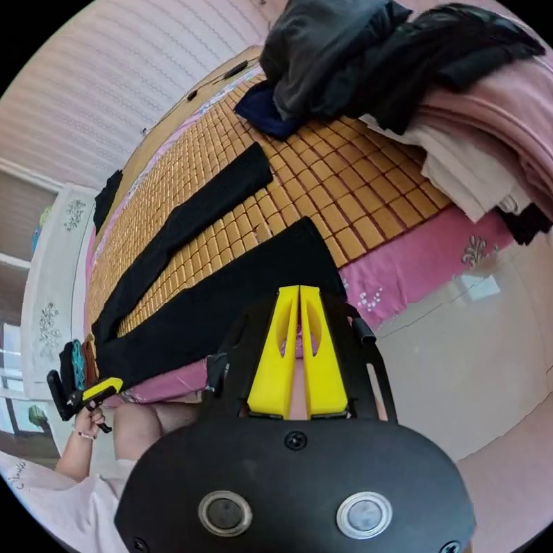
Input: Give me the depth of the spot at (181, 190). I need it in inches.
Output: Looks like 18.7 in.
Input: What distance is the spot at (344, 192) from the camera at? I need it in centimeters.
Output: The depth is 23.6 cm.
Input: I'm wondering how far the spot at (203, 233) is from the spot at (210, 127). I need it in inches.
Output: They're about 17.5 in apart.
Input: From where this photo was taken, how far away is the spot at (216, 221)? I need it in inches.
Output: Roughly 13.9 in from the viewpoint.
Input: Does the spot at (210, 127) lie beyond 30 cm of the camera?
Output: yes
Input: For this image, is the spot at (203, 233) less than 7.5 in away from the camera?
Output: no
